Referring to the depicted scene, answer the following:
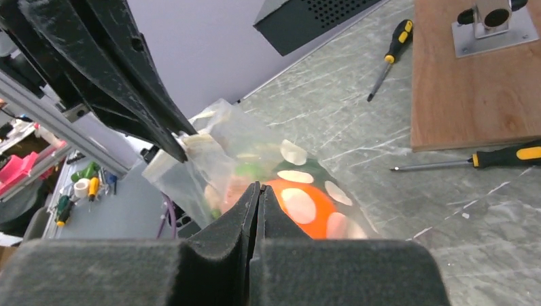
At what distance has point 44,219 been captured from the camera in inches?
34.90

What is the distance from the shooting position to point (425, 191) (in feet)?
1.212

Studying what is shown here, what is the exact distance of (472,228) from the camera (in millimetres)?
318

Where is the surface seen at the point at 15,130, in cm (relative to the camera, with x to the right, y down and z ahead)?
(-96.2, -8.5, 110.3)

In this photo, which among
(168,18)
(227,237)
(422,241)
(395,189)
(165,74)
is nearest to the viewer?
(227,237)

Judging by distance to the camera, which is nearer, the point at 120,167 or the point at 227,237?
the point at 227,237

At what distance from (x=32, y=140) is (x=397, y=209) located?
4.555 feet

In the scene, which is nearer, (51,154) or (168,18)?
(168,18)

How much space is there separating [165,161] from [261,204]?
0.138m

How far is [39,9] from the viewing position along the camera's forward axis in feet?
0.506

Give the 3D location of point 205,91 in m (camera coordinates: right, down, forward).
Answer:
(-0.168, -0.158, 0.763)

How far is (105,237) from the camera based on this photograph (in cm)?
65.4

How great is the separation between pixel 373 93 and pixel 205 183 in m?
0.406

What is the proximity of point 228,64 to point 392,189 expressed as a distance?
515 millimetres

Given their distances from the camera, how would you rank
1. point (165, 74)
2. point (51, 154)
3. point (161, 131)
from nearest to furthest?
point (161, 131) → point (165, 74) → point (51, 154)

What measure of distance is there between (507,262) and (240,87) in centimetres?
65.1

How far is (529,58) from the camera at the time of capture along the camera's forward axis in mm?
400

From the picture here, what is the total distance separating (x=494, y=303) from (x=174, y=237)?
1.540ft

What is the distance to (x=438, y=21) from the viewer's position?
21.26 inches

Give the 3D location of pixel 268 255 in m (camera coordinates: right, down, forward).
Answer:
(0.000, 0.011, 0.032)

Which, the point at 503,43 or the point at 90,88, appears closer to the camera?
the point at 90,88

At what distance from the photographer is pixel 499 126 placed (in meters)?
0.361

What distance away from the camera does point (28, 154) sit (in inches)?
47.83
